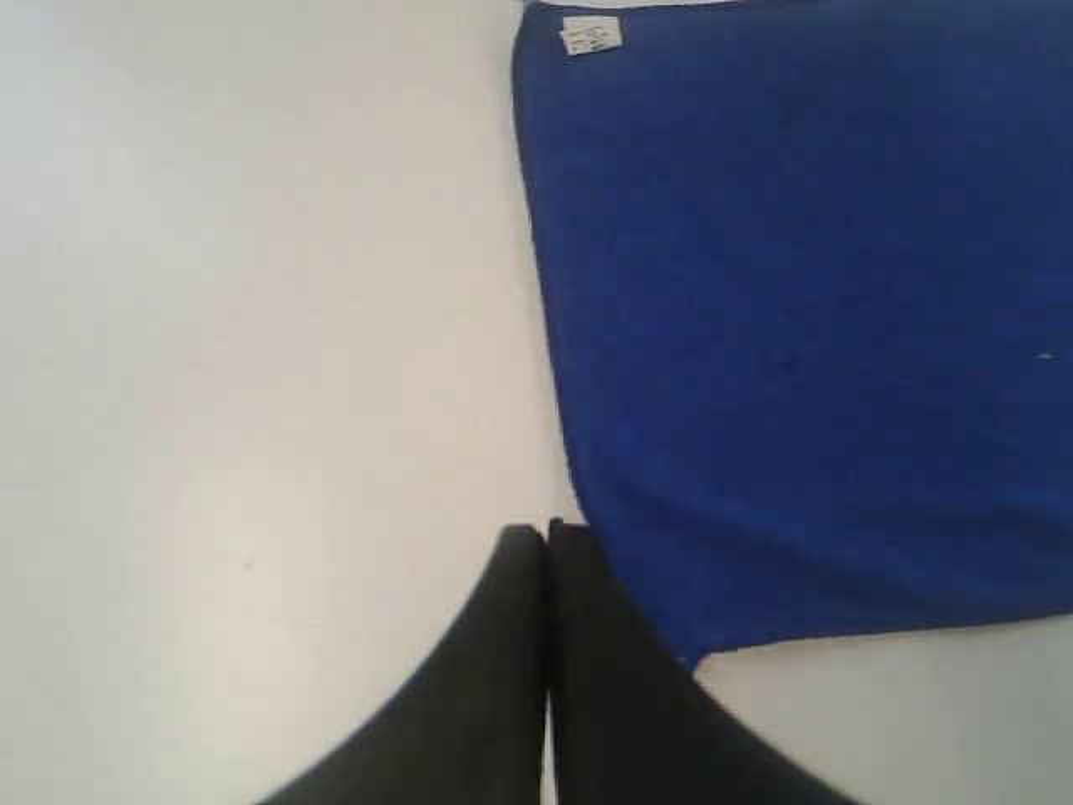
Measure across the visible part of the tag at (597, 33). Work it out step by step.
Actual span ≈ 2.8 cm
Opposite edges: (560, 37), (620, 32)
Span in pixels = √((620 - 560)² + (37 - 32)²) = 60 px
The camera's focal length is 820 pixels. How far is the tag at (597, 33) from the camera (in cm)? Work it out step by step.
Distance from the camera = focal length · actual span / span in pixels = 820 · 2.8 / 60 = 38.3 cm
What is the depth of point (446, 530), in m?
0.327
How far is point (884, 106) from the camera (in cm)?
36.7
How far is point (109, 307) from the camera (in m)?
0.360
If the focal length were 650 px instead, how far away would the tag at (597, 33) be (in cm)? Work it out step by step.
Distance from the camera = focal length · actual span / span in pixels = 650 · 2.8 / 60 = 30.3 cm
